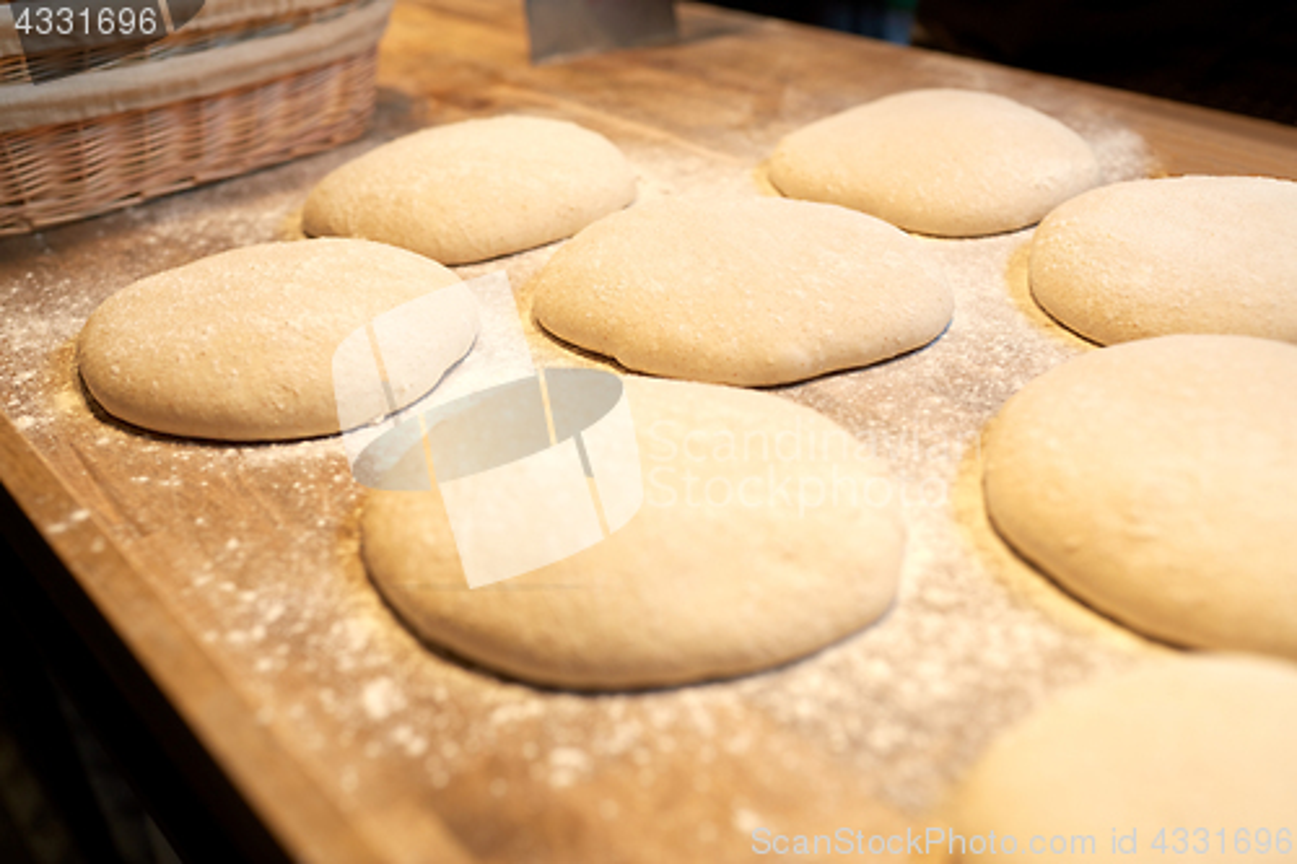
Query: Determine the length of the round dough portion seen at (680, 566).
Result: 22.5 centimetres.
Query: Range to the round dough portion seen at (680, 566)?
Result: 56.1 centimetres.
